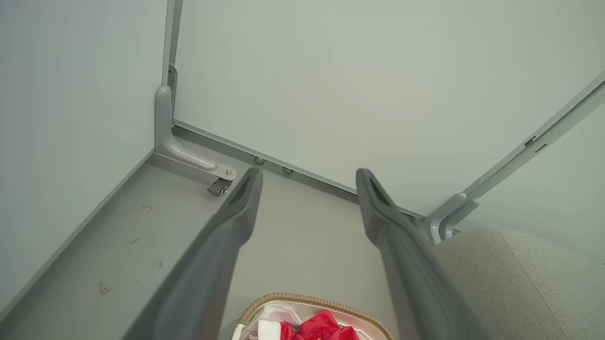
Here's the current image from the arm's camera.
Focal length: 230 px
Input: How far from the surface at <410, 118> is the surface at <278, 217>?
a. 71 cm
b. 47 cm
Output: b
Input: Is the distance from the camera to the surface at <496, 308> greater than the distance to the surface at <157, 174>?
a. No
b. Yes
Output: a
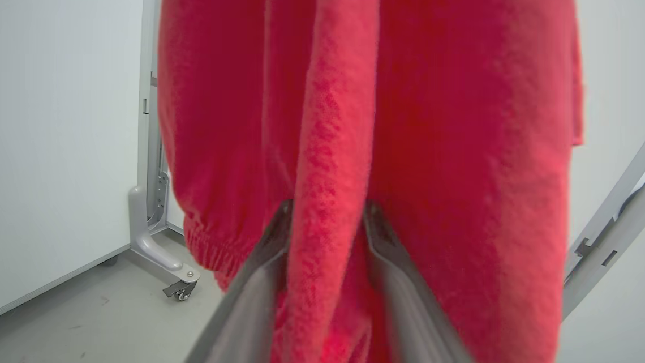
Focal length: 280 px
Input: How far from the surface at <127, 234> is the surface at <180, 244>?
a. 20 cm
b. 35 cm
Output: a
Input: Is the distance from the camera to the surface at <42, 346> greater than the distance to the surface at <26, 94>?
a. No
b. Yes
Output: b
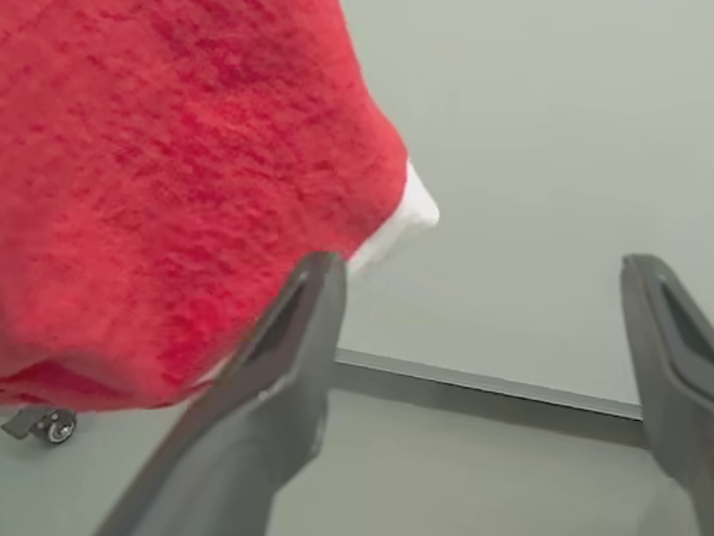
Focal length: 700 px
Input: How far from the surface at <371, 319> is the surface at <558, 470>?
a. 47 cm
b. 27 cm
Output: b
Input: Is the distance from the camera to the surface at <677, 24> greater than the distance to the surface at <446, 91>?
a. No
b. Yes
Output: a
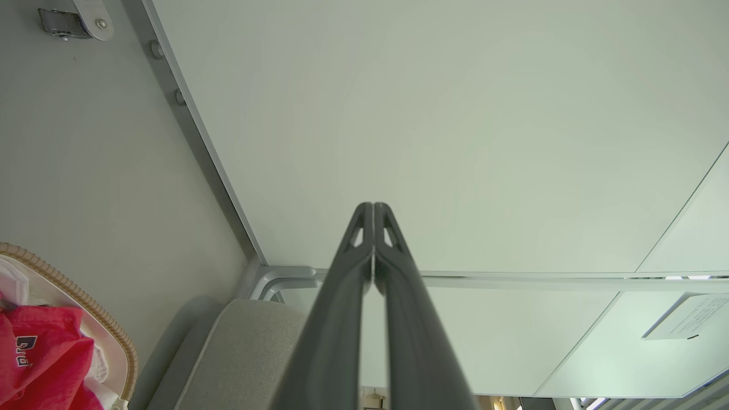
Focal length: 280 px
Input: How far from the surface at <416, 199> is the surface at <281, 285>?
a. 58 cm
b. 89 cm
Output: a
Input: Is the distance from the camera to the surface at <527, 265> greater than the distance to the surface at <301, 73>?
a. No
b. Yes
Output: b
